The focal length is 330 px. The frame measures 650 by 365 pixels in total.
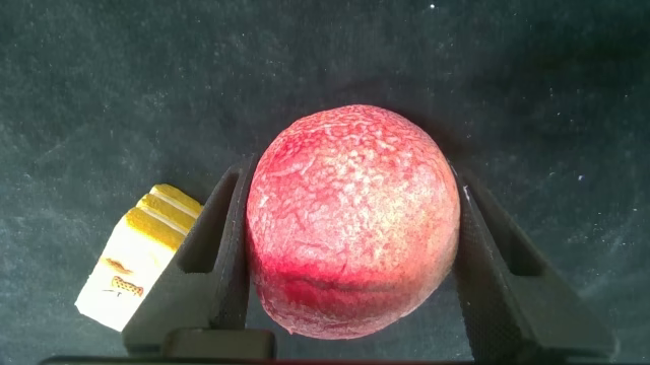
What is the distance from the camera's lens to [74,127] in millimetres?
127

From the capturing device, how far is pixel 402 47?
105 mm

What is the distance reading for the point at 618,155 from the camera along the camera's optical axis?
0.389ft

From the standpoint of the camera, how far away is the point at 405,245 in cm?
9.0

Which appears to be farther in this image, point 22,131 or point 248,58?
point 22,131

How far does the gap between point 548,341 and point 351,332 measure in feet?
0.16

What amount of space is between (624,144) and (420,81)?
7.8cm

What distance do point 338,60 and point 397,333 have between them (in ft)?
0.49

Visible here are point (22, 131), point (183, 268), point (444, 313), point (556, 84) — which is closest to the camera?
point (183, 268)

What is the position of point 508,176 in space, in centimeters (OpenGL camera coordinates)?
(7.1, 0.4, -12.6)

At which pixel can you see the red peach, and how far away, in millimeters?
(349, 219), 88 millimeters

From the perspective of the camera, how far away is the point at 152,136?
0.13 metres

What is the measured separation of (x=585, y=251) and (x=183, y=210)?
0.17m

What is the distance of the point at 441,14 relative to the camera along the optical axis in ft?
0.33

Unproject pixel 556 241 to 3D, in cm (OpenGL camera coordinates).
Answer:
(10.0, -2.4, -14.1)

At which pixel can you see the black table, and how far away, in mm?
(304, 61), 109 mm

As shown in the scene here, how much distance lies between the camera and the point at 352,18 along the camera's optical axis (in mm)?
101

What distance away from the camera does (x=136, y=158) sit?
0.437 ft

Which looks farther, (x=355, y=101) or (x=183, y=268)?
(x=355, y=101)
